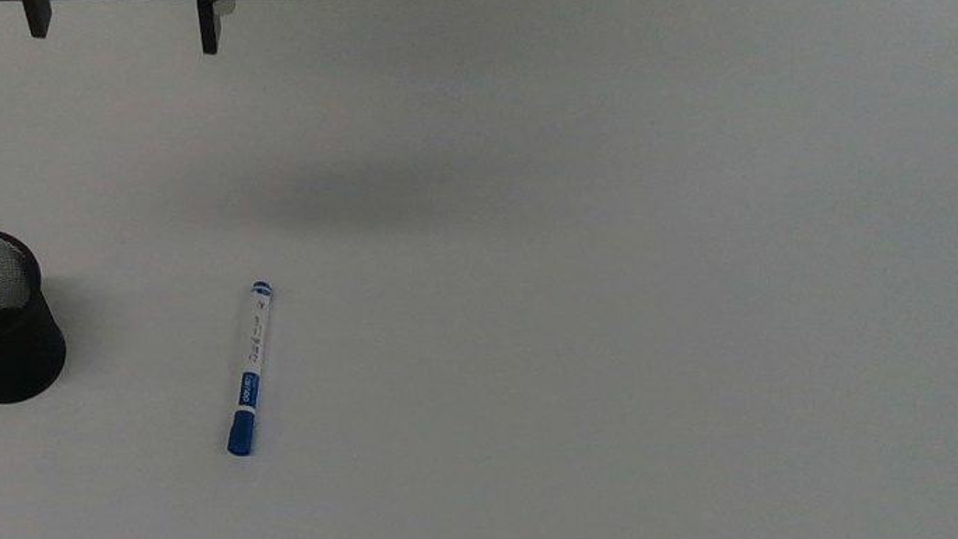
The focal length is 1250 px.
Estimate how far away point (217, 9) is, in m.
0.652
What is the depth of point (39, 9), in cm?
66.7
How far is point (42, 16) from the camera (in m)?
0.672
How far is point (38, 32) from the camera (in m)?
0.671
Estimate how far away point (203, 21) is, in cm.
65.4
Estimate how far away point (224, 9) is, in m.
0.658
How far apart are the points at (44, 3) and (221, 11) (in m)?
0.101
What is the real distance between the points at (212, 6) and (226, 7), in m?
0.010
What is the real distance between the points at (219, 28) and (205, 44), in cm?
1.1
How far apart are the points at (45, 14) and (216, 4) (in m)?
0.100
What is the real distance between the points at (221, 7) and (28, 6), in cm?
10.2
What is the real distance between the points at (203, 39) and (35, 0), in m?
0.090
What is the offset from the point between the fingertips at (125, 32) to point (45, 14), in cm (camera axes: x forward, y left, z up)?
-0.5, 4.2, 0.8
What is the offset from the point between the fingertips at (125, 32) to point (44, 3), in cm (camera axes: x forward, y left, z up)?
-0.7, 4.2, 1.4
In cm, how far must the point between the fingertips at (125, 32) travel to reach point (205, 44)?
4.8
